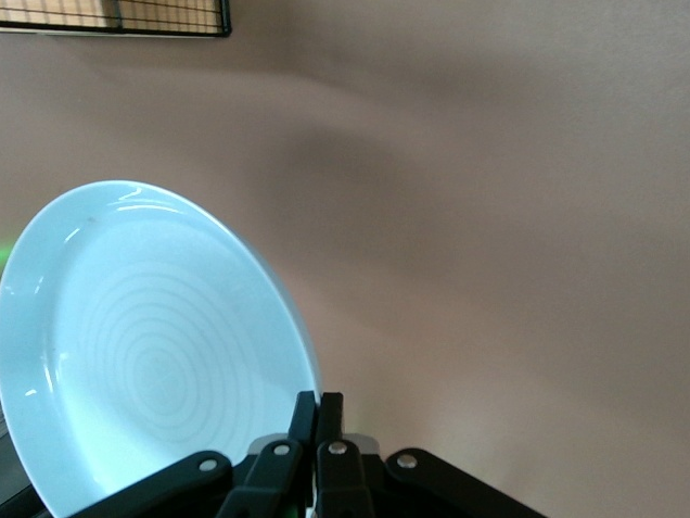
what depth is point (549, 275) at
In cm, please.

Around 43.4 cm.

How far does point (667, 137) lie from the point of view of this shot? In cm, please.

34.5 cm, roughly.

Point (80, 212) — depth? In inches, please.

The camera is 7.3 in from point (80, 212).

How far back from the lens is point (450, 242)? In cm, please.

It's roughly 46.4 cm from the lens.

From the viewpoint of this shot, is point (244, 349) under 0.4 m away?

Yes.

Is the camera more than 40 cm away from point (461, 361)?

Yes.

